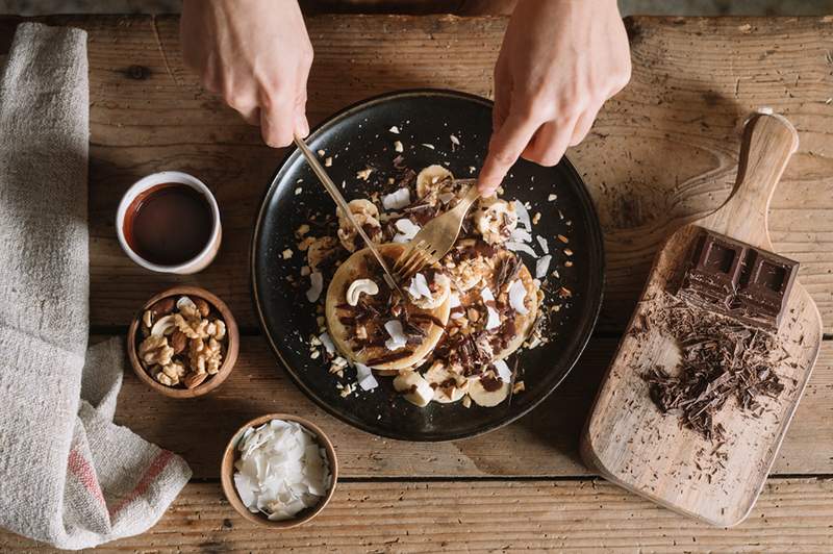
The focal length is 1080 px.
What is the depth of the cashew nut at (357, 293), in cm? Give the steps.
Edge pixels: (346, 300), (376, 284)
Actual size ≈ 2.6 cm
Apparent size = √((376 - 346)² + (300 - 284)²) = 34 px
Distance = focal length · actual size / apparent size = 1080 · 2.6 / 34 = 82.6 cm
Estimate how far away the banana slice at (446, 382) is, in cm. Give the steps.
Edge pixels: (424, 374), (462, 398)
Actual size ≈ 3.4 cm
Apparent size = √((462 - 424)² + (398 - 374)²) = 45 px
Distance = focal length · actual size / apparent size = 1080 · 3.4 / 45 = 81.6 cm
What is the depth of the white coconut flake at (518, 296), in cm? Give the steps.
Edge pixels: (519, 279), (521, 314)
Actual size ≈ 2.7 cm
Apparent size = √((521 - 519)² + (314 - 279)²) = 35 px
Distance = focal length · actual size / apparent size = 1080 · 2.7 / 35 = 83.3 cm
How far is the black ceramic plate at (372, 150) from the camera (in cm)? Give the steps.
Edge pixels: (250, 265), (605, 263)
Actual size ≈ 26.9 cm
Apparent size = √((605 - 250)² + (265 - 263)²) = 355 px
Distance = focal length · actual size / apparent size = 1080 · 26.9 / 355 = 81.8 cm
